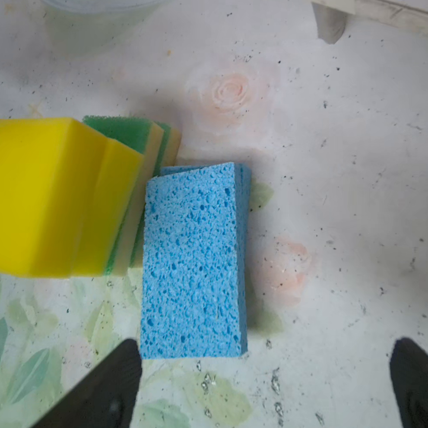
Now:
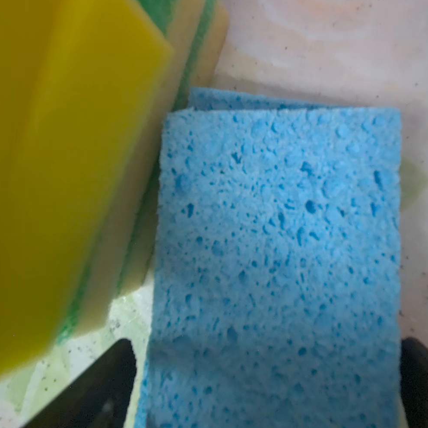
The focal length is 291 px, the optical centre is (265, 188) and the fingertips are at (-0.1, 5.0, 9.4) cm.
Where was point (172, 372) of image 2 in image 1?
[151, 286]
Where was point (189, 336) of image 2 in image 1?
[157, 270]
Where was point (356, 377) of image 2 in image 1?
[221, 275]
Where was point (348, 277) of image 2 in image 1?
[217, 233]
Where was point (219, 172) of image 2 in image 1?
[167, 199]
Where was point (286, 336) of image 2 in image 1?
[194, 263]
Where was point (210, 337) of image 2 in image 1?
[165, 269]
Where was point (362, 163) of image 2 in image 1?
[220, 186]
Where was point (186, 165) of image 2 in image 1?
[155, 199]
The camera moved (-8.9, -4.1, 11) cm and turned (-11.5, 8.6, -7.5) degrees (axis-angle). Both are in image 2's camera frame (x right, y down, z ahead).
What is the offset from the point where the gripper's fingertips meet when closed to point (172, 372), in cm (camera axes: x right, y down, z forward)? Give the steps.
Same point in image 1: (151, 286)
Lens distortion: small
With the camera's turn undone = (151, 286) rotated by (11.5, -8.6, 7.5) degrees = (95, 210)
Shift in y = 210 - 372 = -162 px
Pixels from centre = 210 - 188 = 22 px
Depth = (focal length · move down - pixels from centre · move ahead) / shift = (291 · (-4.1) - 22 · 11) / (-162) = (-1193.1 - 242) / (-162) = -1435.1 / (-162) = 8.9 cm
Right of the camera ≈ -2.8 cm
Down from the camera ≈ 5.2 cm
Offset = (right, down, depth) - fingertips = (-2.8, 5.2, 8.9) - (-0.1, 5.0, 9.4) = (-2.7, 0.2, -0.5) cm
Would the fingertips close on that exact spot? maybe
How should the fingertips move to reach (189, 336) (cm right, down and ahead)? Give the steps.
Same point in image 1: (157, 270)
Lens distortion: small
With the camera's turn undone = (157, 270) rotated by (11.5, -8.6, 7.5) degrees = (102, 195)
Shift in y = 195 - 336 = -141 px
Pixels from centre = 195 - 188 = 7 px
Depth = (focal length · move down - pixels from centre · move ahead) / shift = (291 · (-4.1) - 7 · 11) / (-141) = (-1193.1 - 77) / (-141) = -1270.1 / (-141) = 9.0 cm
Right of the camera ≈ -2.3 cm
Down from the camera ≈ 4.3 cm
Offset = (right, down, depth) - fingertips = (-2.3, 4.3, 9.0) - (-0.1, 5.0, 9.4) = (-2.2, -0.7, -0.4) cm
Would the fingertips close on that exact spot? maybe
